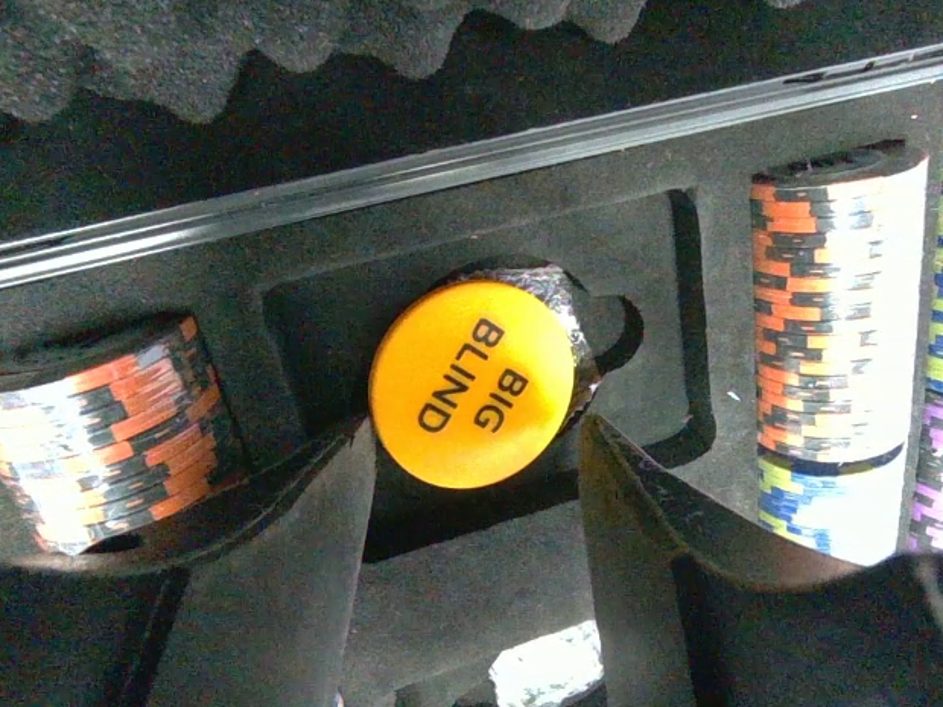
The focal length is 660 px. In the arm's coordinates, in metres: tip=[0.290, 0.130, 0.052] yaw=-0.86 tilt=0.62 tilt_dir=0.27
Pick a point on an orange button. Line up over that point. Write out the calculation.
Orange button: at (475, 371)
Spot straight below the gripper: (476, 423)
Offset right in the picture ≈ -0.002 m
Offset up in the picture ≈ 0.015 m
Picture right, in the arm's axes = (cos(yaw), sin(yaw)) = (cos(-0.86), sin(-0.86)) = (0.652, -0.758)
Picture up, in the arm's axes = (-sin(yaw), cos(yaw)) = (0.758, 0.652)
Move = offset right × picture right + offset up × picture up = -0.002 × (0.652, -0.758) + 0.015 × (0.758, 0.652) = (0.010, 0.011) m
Target = tip + move = (0.290, 0.130) + (0.010, 0.011) = (0.300, 0.141) m
Distance to move = √(0.010² + 0.011²) = 0.015 m
Lined up before the move (within 0.02 m)? 0.015 < 0.02, so yes
